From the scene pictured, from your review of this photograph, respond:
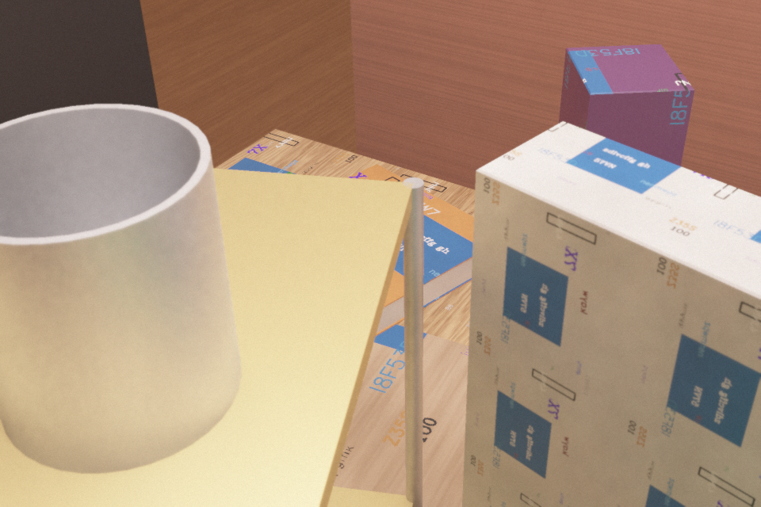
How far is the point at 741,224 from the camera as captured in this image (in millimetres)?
319

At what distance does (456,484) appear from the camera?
598 millimetres

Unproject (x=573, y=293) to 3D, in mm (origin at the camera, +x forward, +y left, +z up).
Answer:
(344, -70, -15)

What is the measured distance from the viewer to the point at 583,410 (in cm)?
36.8

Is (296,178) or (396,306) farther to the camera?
(396,306)

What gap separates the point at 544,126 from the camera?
1.006 m

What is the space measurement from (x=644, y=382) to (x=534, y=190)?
0.079 metres

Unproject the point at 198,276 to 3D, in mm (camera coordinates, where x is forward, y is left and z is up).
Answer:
(289, 56, -7)

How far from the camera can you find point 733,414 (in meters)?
0.314

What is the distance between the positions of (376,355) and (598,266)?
0.386 meters

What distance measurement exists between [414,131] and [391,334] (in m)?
0.442

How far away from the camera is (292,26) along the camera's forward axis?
331.8cm

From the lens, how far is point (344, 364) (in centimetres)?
34.5

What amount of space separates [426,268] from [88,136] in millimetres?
447

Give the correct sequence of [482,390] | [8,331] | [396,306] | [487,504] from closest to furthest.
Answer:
1. [8,331]
2. [482,390]
3. [487,504]
4. [396,306]

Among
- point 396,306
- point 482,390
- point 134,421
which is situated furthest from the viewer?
point 396,306

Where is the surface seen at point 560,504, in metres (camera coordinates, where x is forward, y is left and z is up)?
(0.404, -0.077, -0.107)

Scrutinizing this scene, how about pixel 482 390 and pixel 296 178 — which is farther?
pixel 296 178

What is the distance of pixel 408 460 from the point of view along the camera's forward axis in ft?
1.815

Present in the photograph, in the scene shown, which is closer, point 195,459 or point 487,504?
point 195,459

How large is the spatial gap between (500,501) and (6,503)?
0.741ft

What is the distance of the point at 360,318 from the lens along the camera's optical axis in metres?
0.366

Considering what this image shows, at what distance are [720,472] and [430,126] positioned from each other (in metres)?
0.798
